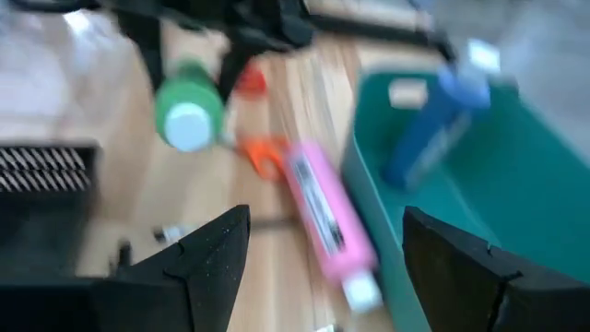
> So how far away from us is point 357,173 in this picture in cm?
27.8
> depth check: point 150,120 vs point 333,302, which is farther
point 150,120
> Camera distance of point 154,75 in cm?
20.9
> Which is at a greater distance from the camera, point 385,36 or point 375,76?
point 385,36
> Give the depth of point 17,294 relative to the camera. [cm]
3.4
> What distance separates point 385,36 from point 150,120 in cm?
46.5
> How far is point 17,294 to point 154,75 in cm?
20.4
